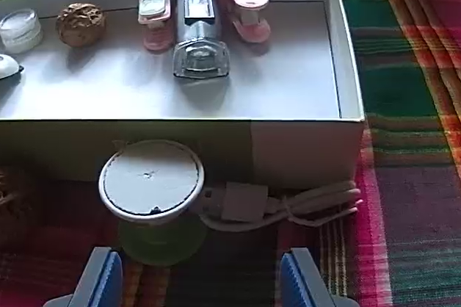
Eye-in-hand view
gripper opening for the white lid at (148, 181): 34 millimetres
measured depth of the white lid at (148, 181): 141 millimetres
